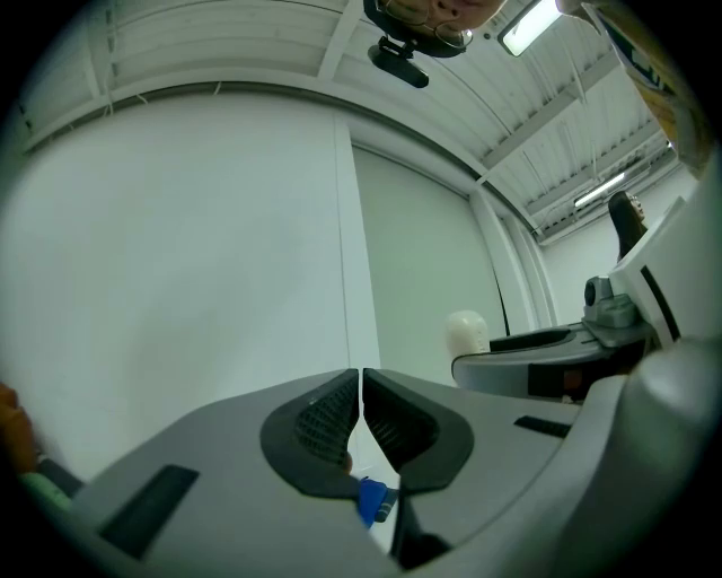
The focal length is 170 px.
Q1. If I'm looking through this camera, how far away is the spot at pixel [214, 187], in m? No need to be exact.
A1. Looks like 0.44 metres.

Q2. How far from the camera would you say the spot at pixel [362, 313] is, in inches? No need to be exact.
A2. The camera is 20 inches from the spot at pixel [362, 313].

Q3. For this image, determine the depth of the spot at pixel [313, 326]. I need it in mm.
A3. Roughly 441 millimetres.

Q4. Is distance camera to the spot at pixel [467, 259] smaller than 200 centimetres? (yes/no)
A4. Yes.

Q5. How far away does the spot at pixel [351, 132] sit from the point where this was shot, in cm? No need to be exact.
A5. Looks like 102 centimetres.

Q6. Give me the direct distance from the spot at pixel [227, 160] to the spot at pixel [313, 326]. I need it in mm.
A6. My estimate is 750 millimetres.

